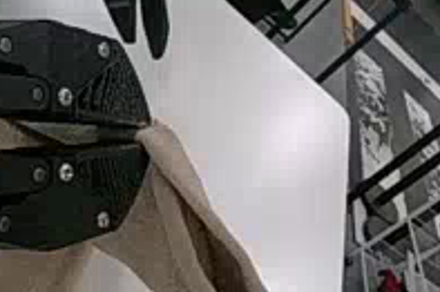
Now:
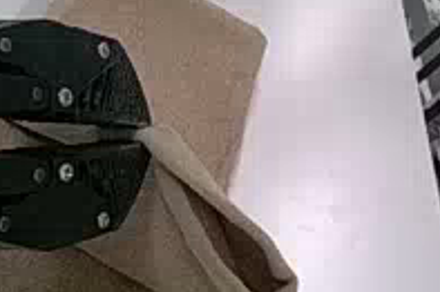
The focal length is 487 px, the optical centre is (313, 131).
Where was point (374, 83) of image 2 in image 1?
[284, 261]
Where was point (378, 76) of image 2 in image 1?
[293, 251]
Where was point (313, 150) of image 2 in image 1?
out of view
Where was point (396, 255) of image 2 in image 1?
out of view
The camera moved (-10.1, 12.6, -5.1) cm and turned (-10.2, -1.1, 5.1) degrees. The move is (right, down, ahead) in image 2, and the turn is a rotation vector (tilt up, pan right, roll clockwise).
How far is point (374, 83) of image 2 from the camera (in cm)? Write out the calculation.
In image 1: (284, 261)
Lens distortion: small
Corrected for the turn = (284, 261) rotated by (10.2, 1.1, -5.1) degrees = (302, 173)
Shift in y = 173 − 83 = 90 px
Pixels from centre = 173 − 131 = 42 px
Depth = (focal length × move down − pixels from centre × move ahead) / shift = (487 × 12.6 − 42 × (-5.1)) / 90 = (6136.2 − (-214.2)) / 90 = 6350.4 / 90 = 70.6 cm
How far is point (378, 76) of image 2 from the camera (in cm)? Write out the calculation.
In image 1: (293, 251)
Lens distortion: small
Corrected for the turn = (293, 251) rotated by (10.2, 1.1, -5.1) degrees = (309, 163)
Shift in y = 163 − 76 = 87 px
Pixels from centre = 163 − 131 = 32 px
Depth = (focal length × move down − pixels from centre × move ahead) / shift = (487 × 12.6 − 32 × (-5.1)) / 87 = (6136.2 − (-163.2)) / 87 = 6299.4 / 87 = 72.4 cm
